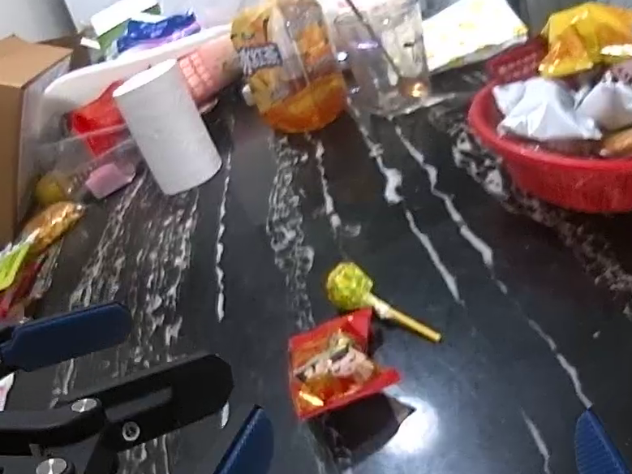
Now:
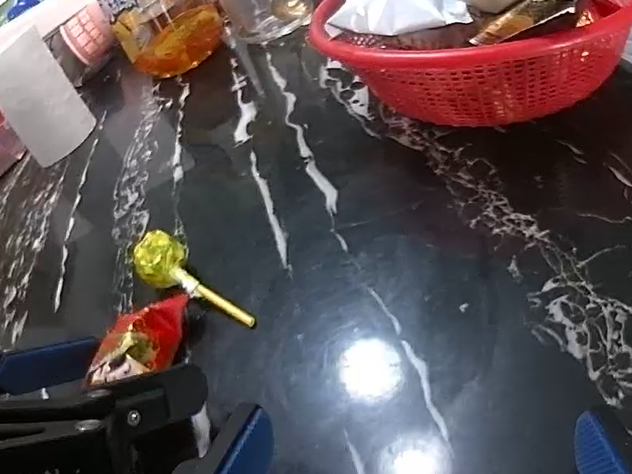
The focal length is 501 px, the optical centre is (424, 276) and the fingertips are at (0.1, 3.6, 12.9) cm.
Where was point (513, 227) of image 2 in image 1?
[624, 285]
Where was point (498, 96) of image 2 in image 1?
[615, 194]
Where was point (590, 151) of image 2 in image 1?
out of view
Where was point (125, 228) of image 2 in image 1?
[289, 259]
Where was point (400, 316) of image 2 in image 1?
[555, 340]
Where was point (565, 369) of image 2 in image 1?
out of view
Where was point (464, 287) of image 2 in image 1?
[595, 322]
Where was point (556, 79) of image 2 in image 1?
out of view
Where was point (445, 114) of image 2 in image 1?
[576, 202]
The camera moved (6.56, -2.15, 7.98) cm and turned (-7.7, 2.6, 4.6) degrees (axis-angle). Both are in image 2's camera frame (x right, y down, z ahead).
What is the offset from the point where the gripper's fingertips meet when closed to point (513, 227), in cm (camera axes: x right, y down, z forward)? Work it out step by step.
Match in image 1: (624, 285)
Lens distortion: too large to triangulate
Depth by eye ≈ 19.2 cm
Right of the camera = (x − centre x) × depth / focal length = (513 − 424) × 19.2 / 501 = 3.4 cm
Down from the camera = (y − centre y) × depth / focal length = (227 − 276) × 19.2 / 501 = -1.9 cm
From the fingertips = (right, down, depth) − fingertips = (3.4, -1.9, 19.2) − (0.1, 3.6, 12.9) = (3.3, -5.5, 6.3) cm
Between the fingers? no
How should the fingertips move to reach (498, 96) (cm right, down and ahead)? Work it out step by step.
Match in image 1: (615, 194)
Lens distortion: too large to triangulate
Depth by eye ≈ 19.6 cm
Right of the camera ≈ 3.1 cm
Down from the camera ≈ -7.5 cm
From the fingertips = (right, down, depth) − fingertips = (3.1, -7.5, 19.6) − (0.1, 3.6, 12.9) = (3.0, -11.1, 6.7) cm
Between the fingers? no
